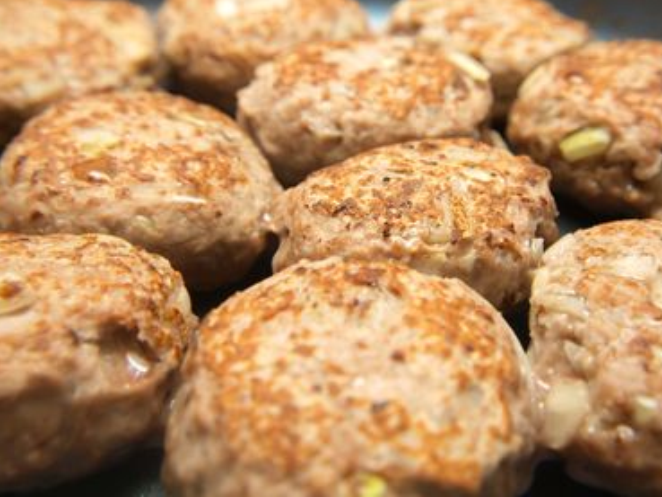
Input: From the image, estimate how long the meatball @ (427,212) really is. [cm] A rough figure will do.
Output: 5 centimeters
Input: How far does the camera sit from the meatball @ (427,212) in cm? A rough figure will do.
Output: 20 centimeters
